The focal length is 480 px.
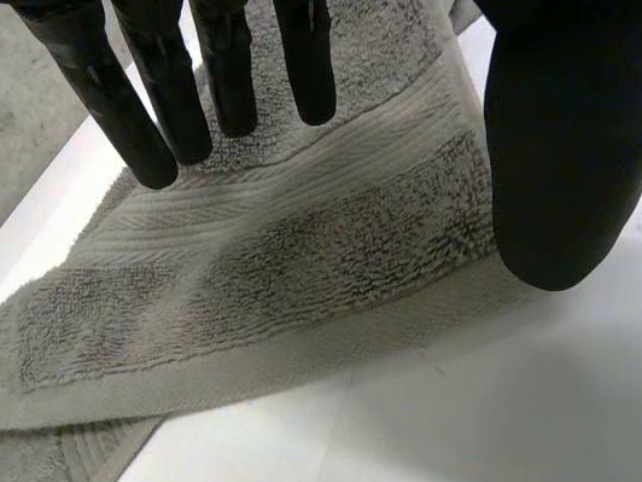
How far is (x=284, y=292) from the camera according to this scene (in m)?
0.158

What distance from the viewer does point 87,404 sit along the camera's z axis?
6.87 inches

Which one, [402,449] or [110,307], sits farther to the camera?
[110,307]

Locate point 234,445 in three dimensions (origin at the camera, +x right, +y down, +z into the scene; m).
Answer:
(-0.026, 0.061, 0.139)

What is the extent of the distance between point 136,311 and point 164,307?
1.4cm

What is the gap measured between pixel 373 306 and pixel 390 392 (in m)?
0.027

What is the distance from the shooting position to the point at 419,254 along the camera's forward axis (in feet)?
0.457

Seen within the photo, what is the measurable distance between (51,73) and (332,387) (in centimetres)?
61.3

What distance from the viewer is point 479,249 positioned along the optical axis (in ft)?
0.429

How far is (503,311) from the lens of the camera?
119mm

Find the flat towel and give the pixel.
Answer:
[284, 257]

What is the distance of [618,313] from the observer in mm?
105

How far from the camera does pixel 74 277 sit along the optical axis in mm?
193

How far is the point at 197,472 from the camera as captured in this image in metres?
0.141

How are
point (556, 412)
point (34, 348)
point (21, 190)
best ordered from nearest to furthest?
point (556, 412) < point (34, 348) < point (21, 190)

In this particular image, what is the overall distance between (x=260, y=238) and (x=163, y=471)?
0.083 meters

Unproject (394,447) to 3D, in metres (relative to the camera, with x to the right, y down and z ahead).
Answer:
(0.018, 0.050, 0.114)
